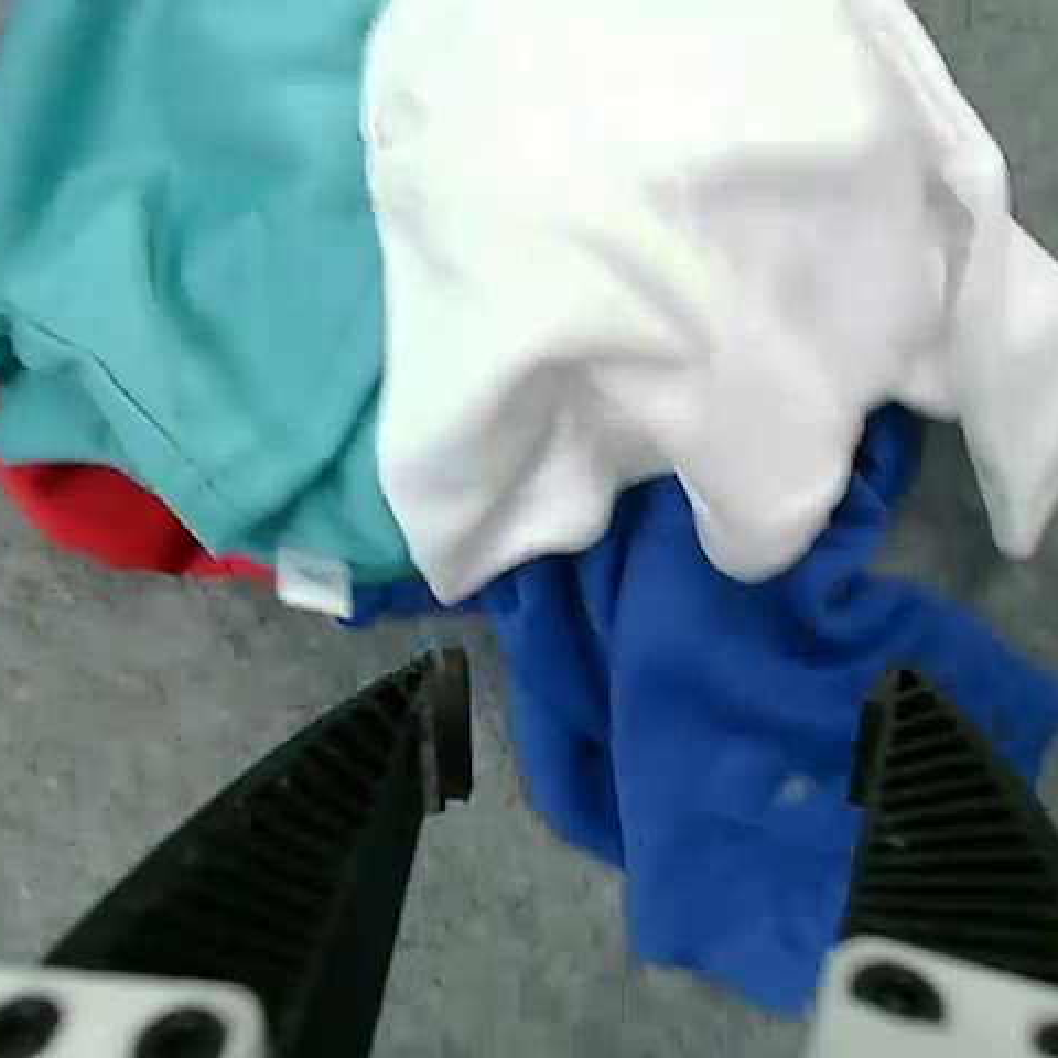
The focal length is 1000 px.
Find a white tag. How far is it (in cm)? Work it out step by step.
Position in the image: (314, 580)
Opposite edges: (276, 573), (351, 593)
Span in pixels = sqrt((351 - 276)^2 + (593 - 573)^2) = 78 px
Physical span ≈ 1.7 cm
Distance from the camera = focal length * physical span / span in pixels = 1000 * 1.7 / 78 = 21.8 cm
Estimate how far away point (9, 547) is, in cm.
27.1
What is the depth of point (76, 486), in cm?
24.4
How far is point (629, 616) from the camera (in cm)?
22.6
